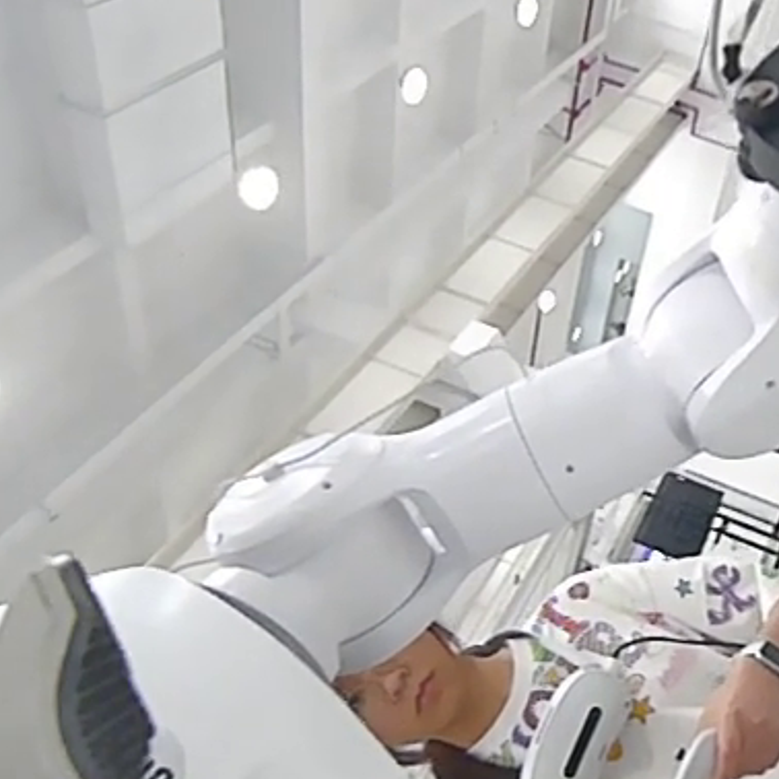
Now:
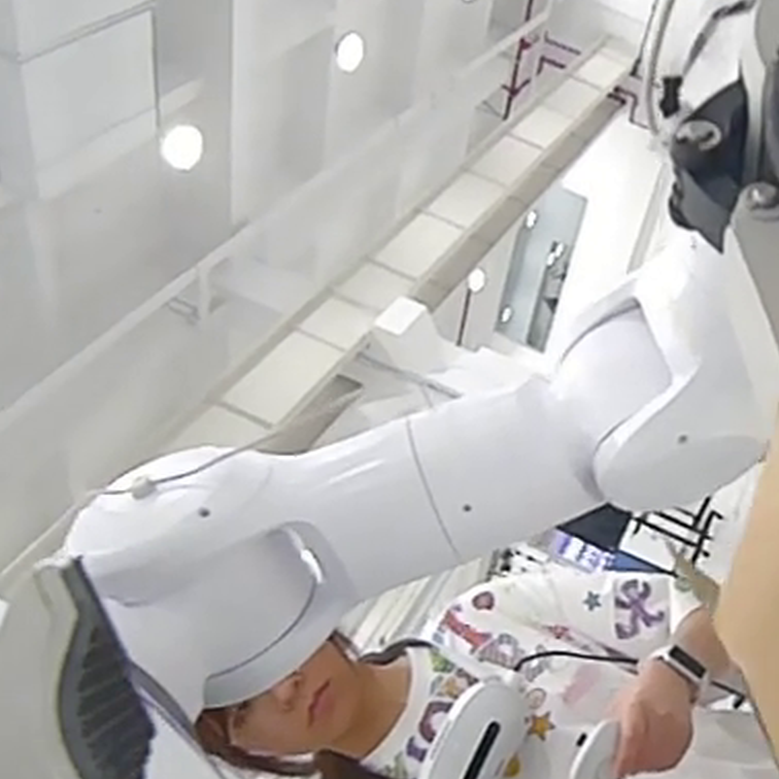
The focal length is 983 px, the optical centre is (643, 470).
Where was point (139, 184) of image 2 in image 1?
[219, 226]
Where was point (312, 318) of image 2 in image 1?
[388, 346]
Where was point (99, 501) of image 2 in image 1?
[234, 490]
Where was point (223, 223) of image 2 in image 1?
[300, 260]
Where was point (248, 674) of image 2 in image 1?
[377, 639]
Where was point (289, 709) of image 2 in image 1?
[397, 700]
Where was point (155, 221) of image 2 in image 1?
[236, 262]
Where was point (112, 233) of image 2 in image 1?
[196, 274]
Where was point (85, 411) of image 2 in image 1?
[177, 446]
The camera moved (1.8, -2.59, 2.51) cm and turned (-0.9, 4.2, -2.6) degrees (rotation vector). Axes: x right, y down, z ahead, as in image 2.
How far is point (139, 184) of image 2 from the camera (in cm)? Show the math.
Same point in image 1: (219, 226)
Lens distortion: too large to triangulate
Depth ≈ 491.9 cm
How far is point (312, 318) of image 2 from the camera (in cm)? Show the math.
Same point in image 1: (388, 346)
Lens distortion: small
Corrected for the turn = (388, 346) rotated by (0.9, -4.2, 2.6) degrees = (315, 314)
Shift in y = 314 − 318 = -4 px, too small to triangulate
Depth ≈ 611.5 cm
